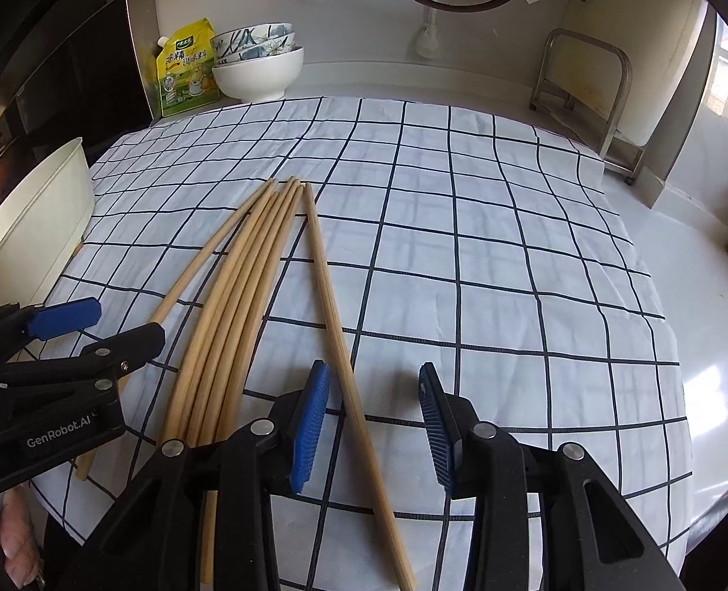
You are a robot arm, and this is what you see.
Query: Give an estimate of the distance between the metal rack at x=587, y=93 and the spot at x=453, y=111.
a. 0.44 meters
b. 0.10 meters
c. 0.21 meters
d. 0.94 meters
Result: c
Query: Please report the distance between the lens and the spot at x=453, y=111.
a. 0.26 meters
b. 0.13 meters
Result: a
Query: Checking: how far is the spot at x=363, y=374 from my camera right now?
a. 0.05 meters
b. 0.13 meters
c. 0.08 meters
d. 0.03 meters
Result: b
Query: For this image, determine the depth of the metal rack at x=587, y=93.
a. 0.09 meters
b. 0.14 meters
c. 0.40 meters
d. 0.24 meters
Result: d
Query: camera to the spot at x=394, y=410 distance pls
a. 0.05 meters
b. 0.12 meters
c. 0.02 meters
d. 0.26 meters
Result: b
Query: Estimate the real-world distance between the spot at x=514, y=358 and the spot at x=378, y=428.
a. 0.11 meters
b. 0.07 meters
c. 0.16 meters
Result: b
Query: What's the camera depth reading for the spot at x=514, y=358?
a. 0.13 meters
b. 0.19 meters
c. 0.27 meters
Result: a
